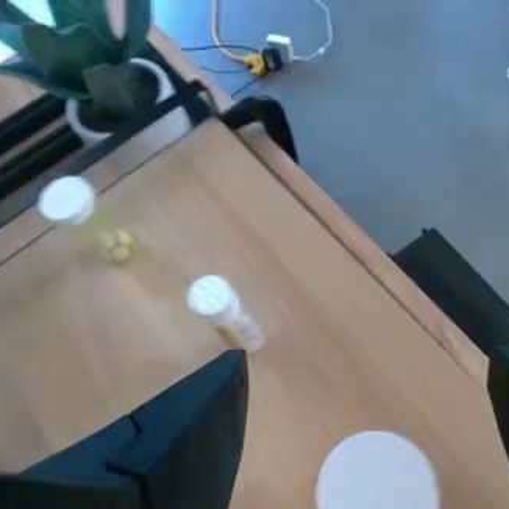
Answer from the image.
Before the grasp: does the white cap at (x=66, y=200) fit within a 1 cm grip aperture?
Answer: no
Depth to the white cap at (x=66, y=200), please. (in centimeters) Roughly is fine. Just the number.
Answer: 26
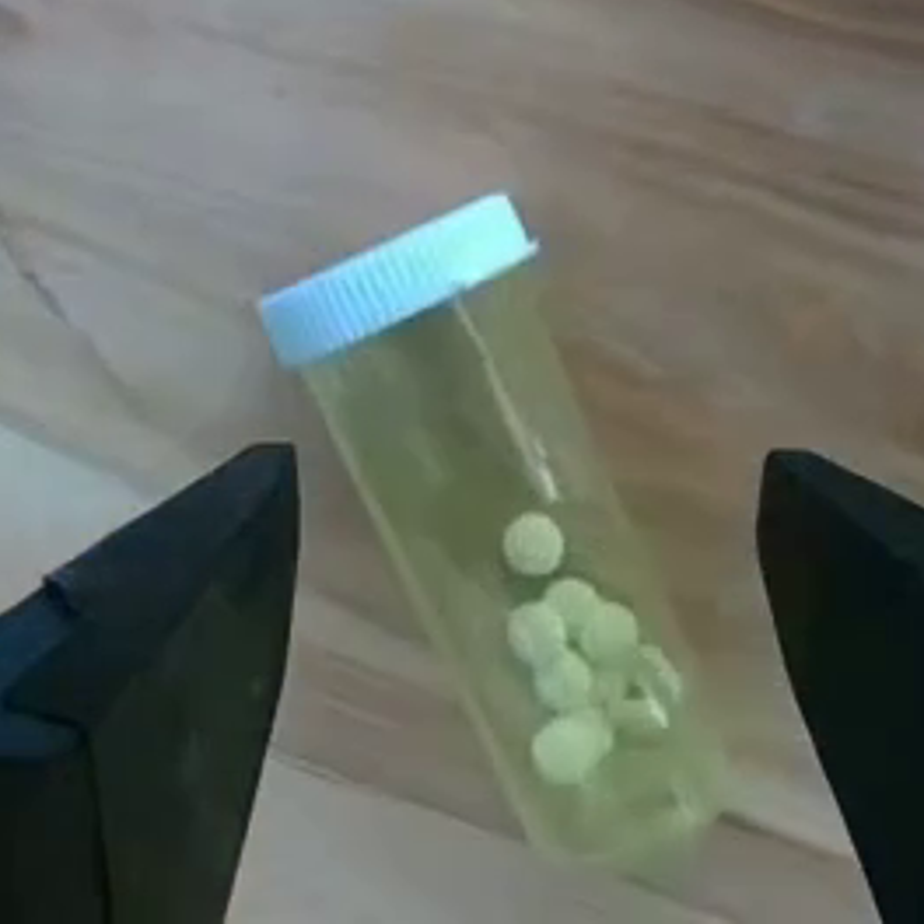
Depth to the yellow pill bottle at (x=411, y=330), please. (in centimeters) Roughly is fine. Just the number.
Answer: 12
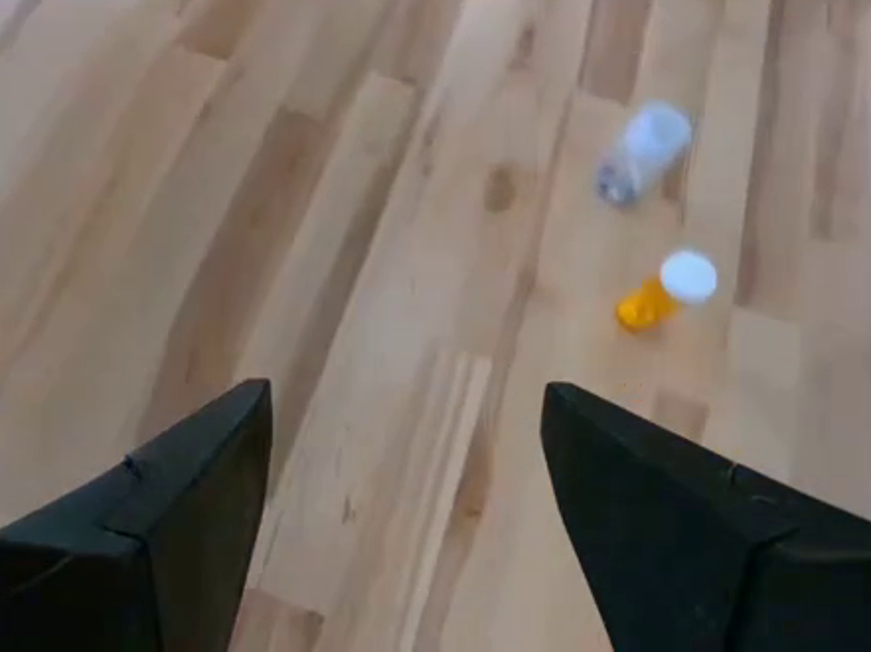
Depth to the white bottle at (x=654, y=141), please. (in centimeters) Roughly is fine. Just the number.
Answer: 36
